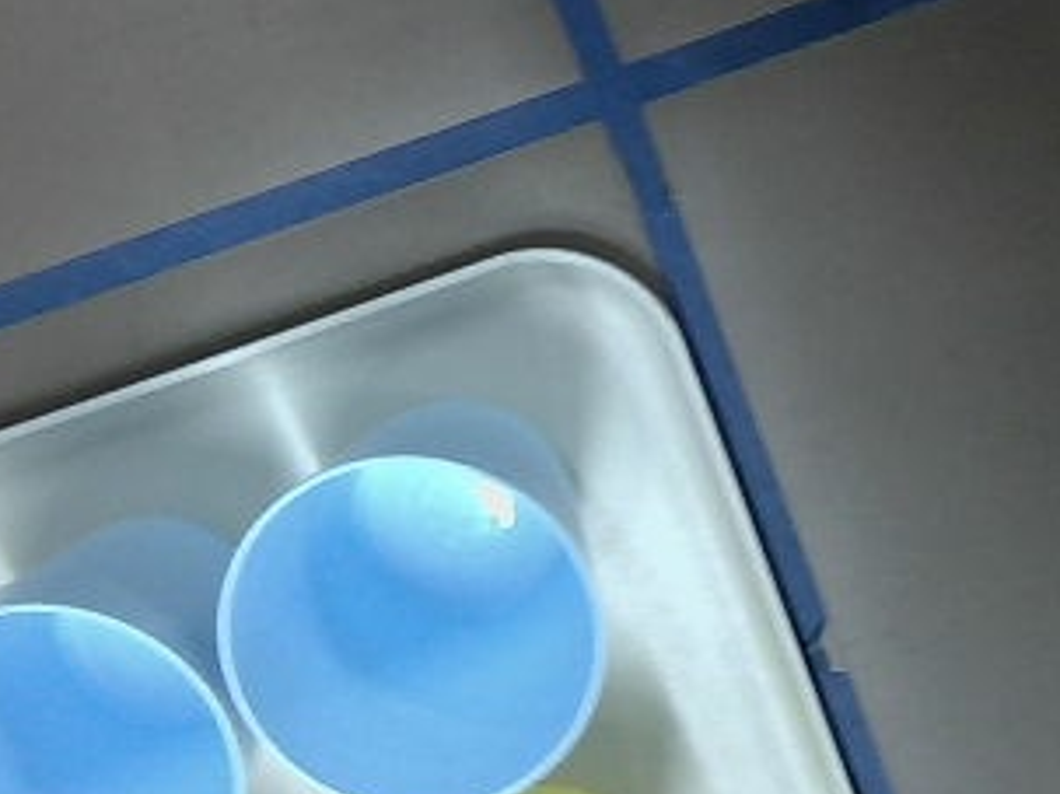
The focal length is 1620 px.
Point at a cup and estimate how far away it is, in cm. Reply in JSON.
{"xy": [411, 617], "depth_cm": 39.6}
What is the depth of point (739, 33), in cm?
38.5
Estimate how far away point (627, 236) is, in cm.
39.5
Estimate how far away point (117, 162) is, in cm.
38.7
